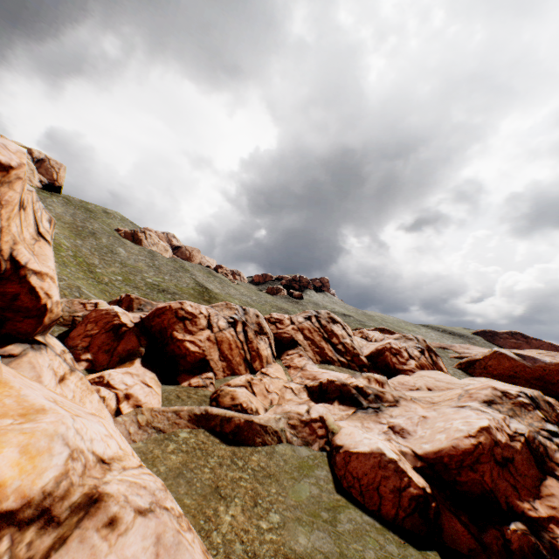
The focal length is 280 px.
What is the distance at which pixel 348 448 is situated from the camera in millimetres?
18047

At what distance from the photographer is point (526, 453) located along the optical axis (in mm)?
16766

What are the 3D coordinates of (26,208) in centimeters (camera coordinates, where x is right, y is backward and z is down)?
(-1216, -1345, -342)

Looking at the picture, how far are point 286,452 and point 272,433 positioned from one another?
1554 mm

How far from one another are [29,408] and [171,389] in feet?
52.7

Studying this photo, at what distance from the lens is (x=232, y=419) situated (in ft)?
63.0

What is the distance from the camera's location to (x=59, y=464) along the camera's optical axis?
716cm

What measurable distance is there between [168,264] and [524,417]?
7344 cm

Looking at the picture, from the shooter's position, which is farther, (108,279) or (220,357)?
(108,279)

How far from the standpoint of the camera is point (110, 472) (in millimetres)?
8398

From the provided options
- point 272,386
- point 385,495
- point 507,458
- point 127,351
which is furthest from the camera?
point 272,386

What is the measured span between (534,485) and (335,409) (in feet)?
41.5

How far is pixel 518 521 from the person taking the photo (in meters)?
14.1

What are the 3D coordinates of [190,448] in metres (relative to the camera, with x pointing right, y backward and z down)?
(-5.36, -16.89, 10.21)

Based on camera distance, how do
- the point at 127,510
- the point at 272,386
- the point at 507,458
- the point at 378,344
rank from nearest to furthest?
the point at 127,510 < the point at 507,458 < the point at 272,386 < the point at 378,344

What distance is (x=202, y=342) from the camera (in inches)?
1065

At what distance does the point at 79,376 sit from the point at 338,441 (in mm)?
16787

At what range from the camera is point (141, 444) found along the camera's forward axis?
54.0 feet

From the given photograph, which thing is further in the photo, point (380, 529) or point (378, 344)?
point (378, 344)

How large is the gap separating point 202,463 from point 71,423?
1010 centimetres

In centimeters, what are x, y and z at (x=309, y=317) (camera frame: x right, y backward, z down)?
(469, -4353, 592)

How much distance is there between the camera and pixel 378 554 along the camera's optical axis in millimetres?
12539

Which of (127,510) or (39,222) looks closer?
(127,510)
